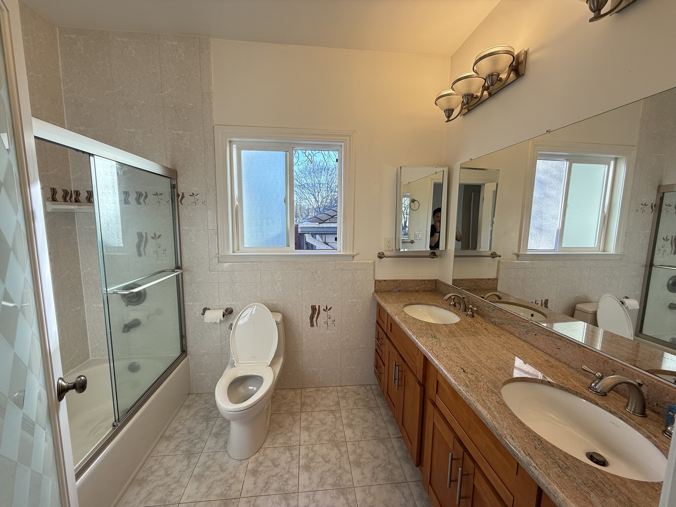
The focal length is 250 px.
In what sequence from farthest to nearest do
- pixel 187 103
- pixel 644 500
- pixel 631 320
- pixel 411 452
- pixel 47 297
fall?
pixel 187 103, pixel 411 452, pixel 631 320, pixel 47 297, pixel 644 500

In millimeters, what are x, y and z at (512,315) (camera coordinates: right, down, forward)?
(968, 341, 1411)

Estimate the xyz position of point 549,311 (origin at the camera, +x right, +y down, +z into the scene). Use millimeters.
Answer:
(997, 273, 1201)

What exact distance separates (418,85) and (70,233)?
9.54 feet

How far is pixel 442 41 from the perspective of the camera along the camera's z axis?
1859mm

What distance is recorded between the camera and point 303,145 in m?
2.13

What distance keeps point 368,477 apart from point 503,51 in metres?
2.42

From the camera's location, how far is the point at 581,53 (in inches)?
41.8

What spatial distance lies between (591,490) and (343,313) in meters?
1.71

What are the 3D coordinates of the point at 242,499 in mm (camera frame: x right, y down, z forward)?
(-505, 1298, 1346)

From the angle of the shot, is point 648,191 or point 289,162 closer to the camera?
point 648,191

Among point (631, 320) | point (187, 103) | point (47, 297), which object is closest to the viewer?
point (47, 297)

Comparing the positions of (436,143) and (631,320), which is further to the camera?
(436,143)

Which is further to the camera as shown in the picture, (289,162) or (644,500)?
(289,162)

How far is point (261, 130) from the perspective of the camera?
1.97 meters

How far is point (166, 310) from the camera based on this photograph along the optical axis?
1984mm

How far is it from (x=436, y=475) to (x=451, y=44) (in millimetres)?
2698

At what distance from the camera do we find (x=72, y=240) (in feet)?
6.27

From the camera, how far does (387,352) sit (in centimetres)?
188

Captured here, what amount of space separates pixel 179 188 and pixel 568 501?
248 centimetres

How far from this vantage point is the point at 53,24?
175 cm

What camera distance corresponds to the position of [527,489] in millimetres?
681

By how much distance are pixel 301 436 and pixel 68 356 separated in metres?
1.79
